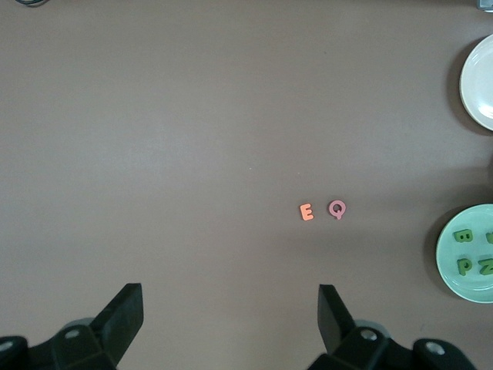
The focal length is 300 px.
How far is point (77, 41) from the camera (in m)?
0.60
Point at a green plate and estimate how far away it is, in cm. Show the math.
Location: (464, 246)
Edge pixels: (464, 210), (464, 297)
Size in pixels = 297 − 210 = 87 px
Actual size ≈ 17.7 cm
Distance = focal length × actual size / size in pixels = 300 × 17.7 / 87 = 61.0 cm
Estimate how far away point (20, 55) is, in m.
0.61
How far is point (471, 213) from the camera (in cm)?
60.0
